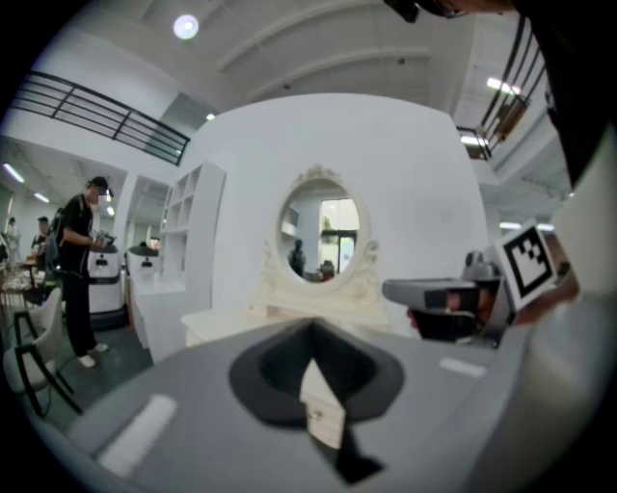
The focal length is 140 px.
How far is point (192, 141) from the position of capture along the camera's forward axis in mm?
2134

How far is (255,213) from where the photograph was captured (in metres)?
0.982

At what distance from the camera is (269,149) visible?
1.027m

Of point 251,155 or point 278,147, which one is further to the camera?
point 251,155

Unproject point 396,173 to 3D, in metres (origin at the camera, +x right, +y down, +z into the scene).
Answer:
(0.447, -0.383, 0.640)

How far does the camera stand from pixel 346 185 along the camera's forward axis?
68.9 cm

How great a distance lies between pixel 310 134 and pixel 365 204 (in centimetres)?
68.2

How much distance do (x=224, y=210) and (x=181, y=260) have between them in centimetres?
88.1

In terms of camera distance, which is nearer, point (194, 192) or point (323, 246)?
point (323, 246)

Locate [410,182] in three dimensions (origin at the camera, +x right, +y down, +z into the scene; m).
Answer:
(0.502, -0.328, 0.611)

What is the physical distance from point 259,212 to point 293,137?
635 millimetres

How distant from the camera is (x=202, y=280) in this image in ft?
3.462

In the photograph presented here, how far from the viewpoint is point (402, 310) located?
0.566 meters

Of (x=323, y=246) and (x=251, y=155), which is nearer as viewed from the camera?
(x=323, y=246)

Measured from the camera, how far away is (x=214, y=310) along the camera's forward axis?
0.664 meters

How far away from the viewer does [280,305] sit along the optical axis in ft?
2.129

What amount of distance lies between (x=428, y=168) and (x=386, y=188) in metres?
0.265

